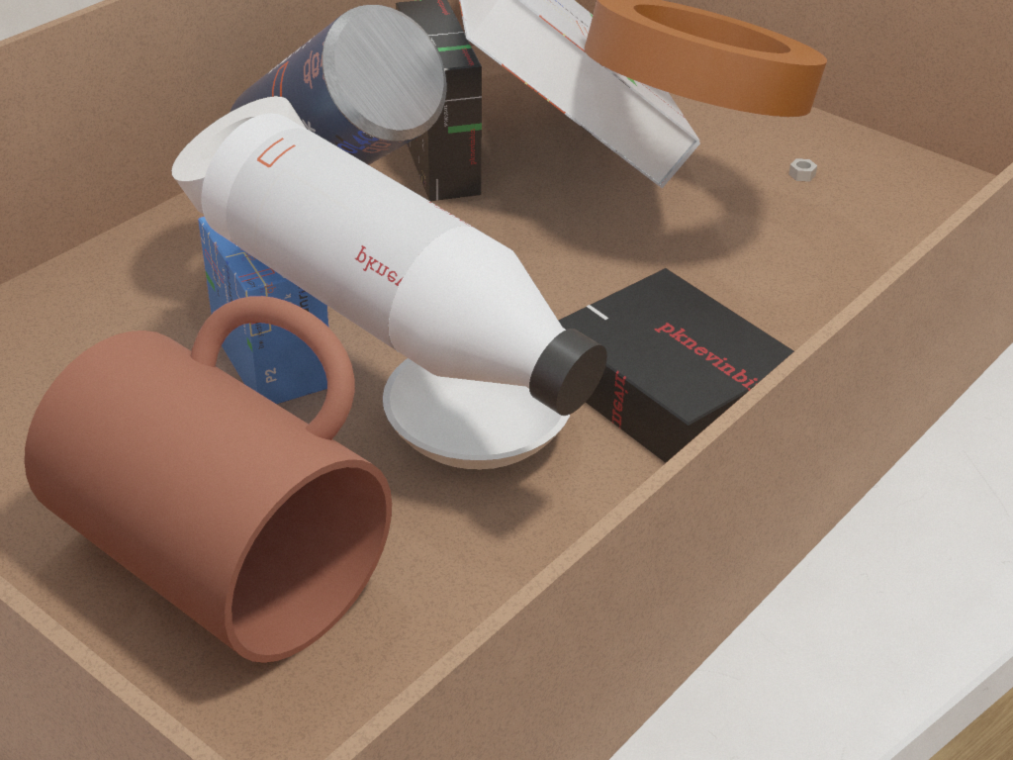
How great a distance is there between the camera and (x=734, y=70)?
2.089 ft

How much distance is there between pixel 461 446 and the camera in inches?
24.64

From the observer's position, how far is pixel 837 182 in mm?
807

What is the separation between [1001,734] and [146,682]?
1292 millimetres

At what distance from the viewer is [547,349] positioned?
53.3cm

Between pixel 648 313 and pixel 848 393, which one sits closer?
pixel 848 393

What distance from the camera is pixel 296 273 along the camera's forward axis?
0.580 metres

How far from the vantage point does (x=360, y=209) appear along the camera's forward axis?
0.562 metres

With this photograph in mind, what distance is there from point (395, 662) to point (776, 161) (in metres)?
0.411

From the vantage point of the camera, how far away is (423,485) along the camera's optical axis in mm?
613

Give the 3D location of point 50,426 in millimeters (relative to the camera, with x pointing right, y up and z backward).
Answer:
(-167, -17, -538)

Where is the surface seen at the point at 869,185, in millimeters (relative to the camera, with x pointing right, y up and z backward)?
(199, 107, -805)

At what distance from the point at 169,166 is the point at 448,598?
32.6 cm

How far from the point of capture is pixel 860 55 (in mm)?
836

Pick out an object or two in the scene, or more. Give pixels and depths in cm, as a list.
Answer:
- nut [802, 170]: 80.3 cm

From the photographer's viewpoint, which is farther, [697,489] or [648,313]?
[648,313]

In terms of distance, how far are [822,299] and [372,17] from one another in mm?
256

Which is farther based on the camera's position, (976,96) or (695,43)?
(976,96)
